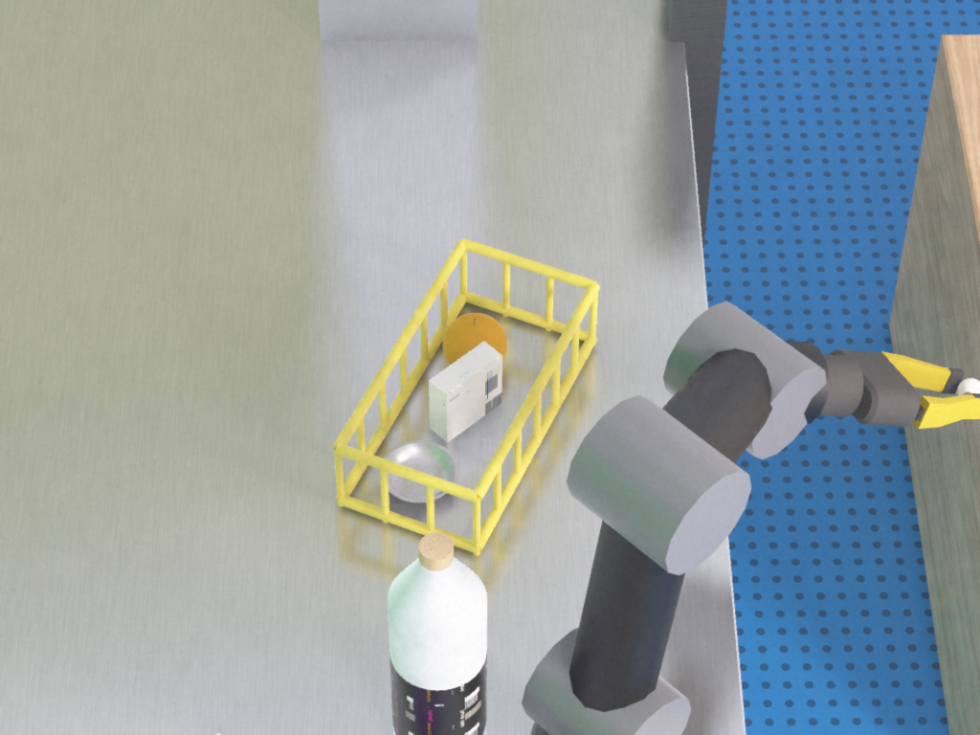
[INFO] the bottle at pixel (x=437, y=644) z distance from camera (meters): 2.28
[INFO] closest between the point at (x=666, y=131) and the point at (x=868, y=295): point at (x=666, y=131)
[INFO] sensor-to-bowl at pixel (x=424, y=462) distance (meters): 2.70
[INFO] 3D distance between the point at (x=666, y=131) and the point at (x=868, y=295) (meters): 1.03
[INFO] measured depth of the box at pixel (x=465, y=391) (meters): 2.68
